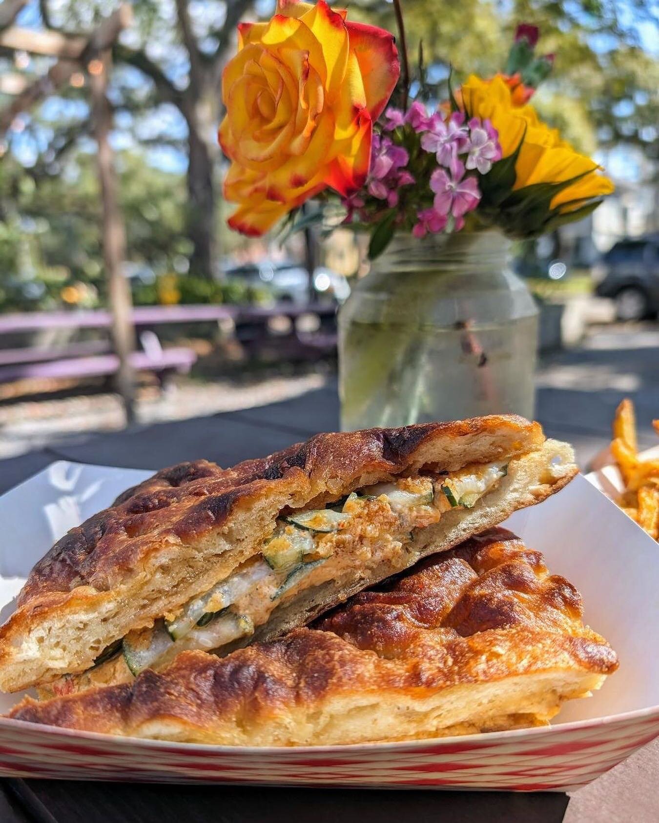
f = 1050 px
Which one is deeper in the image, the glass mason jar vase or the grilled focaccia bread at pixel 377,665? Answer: The glass mason jar vase.
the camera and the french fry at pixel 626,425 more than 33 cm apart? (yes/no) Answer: Yes.
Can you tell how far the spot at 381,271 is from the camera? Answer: 44.7 cm.
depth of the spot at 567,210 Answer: 42.4 cm.
